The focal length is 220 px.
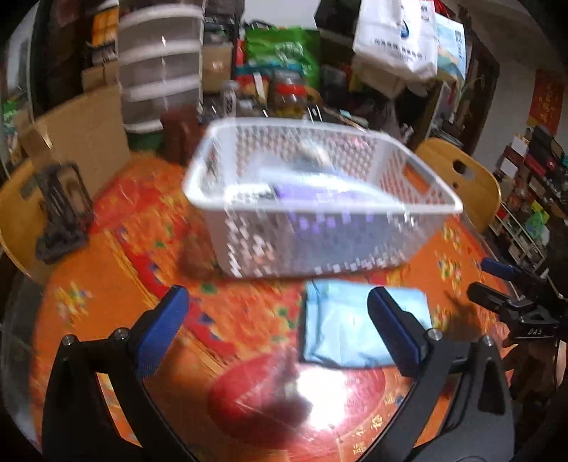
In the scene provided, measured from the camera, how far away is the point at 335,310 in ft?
0.66

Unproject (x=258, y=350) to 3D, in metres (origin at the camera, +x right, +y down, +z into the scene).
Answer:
(-0.020, 0.126, 0.193)

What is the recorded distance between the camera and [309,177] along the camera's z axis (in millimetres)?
255

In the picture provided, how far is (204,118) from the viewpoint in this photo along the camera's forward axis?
456 mm

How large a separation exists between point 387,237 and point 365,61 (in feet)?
2.37

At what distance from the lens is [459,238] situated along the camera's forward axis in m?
0.35

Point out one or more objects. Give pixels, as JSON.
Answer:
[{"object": "white perforated basket", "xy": [312, 199]}]

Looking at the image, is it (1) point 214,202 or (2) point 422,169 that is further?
(2) point 422,169

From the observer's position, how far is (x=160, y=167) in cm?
42.0

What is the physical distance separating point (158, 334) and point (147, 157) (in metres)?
0.51

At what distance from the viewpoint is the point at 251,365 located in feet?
0.59

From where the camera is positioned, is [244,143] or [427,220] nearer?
[427,220]

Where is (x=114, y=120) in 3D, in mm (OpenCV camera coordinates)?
(-343, -219, 322)

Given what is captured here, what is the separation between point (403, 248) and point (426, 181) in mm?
116

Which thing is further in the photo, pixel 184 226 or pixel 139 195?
pixel 139 195

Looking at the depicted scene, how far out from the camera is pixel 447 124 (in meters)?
1.48

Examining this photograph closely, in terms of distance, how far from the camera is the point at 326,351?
17.1 cm

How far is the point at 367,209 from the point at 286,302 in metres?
0.14
